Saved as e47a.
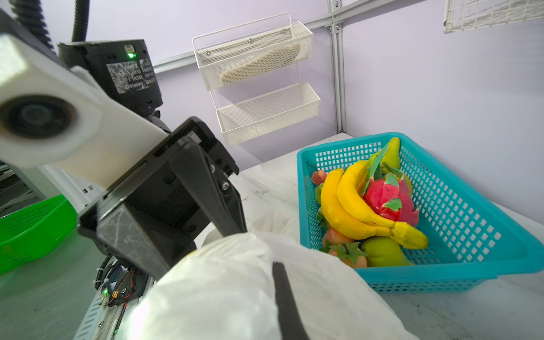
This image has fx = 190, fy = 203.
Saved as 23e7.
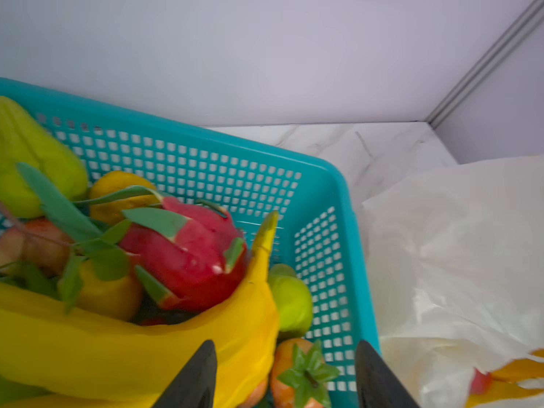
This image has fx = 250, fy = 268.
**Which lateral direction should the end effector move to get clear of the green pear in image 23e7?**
right

